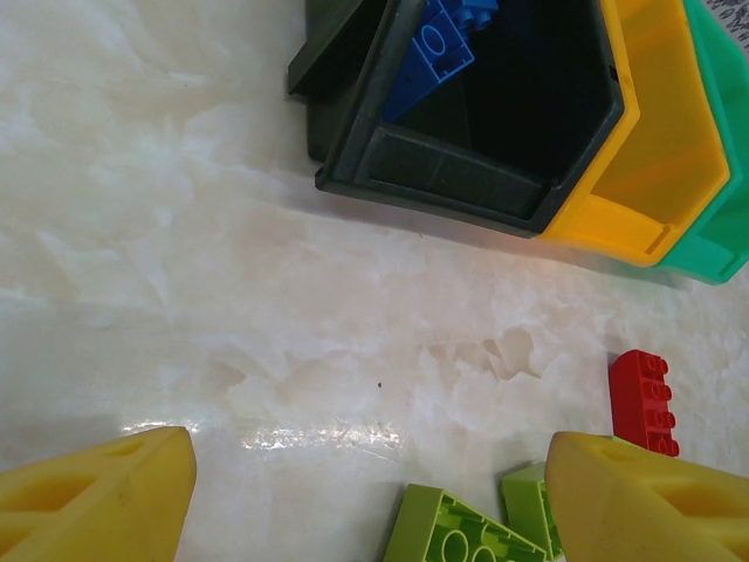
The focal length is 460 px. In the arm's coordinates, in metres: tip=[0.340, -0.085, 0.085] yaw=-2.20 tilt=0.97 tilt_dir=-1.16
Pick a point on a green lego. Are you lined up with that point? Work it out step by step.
Green lego: at (438, 529)
Where the gripper would land, going straight down: (237, 448)
Offset right in the picture ≈ 0.071 m
Offset up in the picture ≈ -0.028 m
Picture right, in the arm's axes = (cos(yaw), sin(yaw)) = (cos(-2.20), sin(-2.20)) = (-0.589, -0.808)
Picture up, in the arm's axes = (-sin(yaw), cos(yaw)) = (0.808, -0.589)
Move = offset right * picture right + offset up * picture up = 0.071 * (-0.589, -0.808) + (-0.028) * (0.808, -0.589) = (-0.064, -0.041) m
Target = tip + move = (0.340, -0.085) + (-0.064, -0.041) = (0.276, -0.126) m
Distance to move = sqrt((-0.064)^2 + (-0.041)^2) = 0.076 m
Lined up (within 0.02 m)? 0.076 >= 0.02, so no
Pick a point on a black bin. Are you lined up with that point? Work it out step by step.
Black bin: at (531, 146)
Where the gripper would land, going straight down: (237, 448)
Offset right in the picture ≈ 0.112 m
Offset up in the picture ≈ 0.136 m
Picture right, in the arm's axes = (cos(yaw), sin(yaw)) = (cos(-2.20), sin(-2.20)) = (-0.589, -0.808)
Picture up, in the arm's axes = (-sin(yaw), cos(yaw)) = (0.808, -0.589)
Move = offset right * picture right + offset up * picture up = 0.112 * (-0.589, -0.808) + 0.136 * (0.808, -0.589) = (0.044, -0.171) m
Target = tip + move = (0.340, -0.085) + (0.044, -0.171) = (0.384, -0.256) m
Distance to move = sqrt(0.044^2 + (-0.171)^2) = 0.177 m
Lined up (within 0.02 m)? 0.177 >= 0.02, so no
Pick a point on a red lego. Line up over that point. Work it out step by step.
Red lego: at (638, 389)
Where the gripper would land, going straight down: (237, 448)
Offset right in the picture ≈ 0.233 m
Offset up in the picture ≈ 0.033 m
Picture right, in the arm's axes = (cos(yaw), sin(yaw)) = (cos(-2.20), sin(-2.20)) = (-0.589, -0.808)
Picture up, in the arm's axes = (-sin(yaw), cos(yaw)) = (0.808, -0.589)
Move = offset right * picture right + offset up * picture up = 0.233 * (-0.589, -0.808) + 0.033 * (0.808, -0.589) = (-0.111, -0.208) m
Target = tip + move = (0.340, -0.085) + (-0.111, -0.208) = (0.229, -0.293) m
Distance to move = sqrt((-0.111)^2 + (-0.208)^2) = 0.236 m
Lined up already (within 0.02 m)? 0.236 >= 0.02, so no
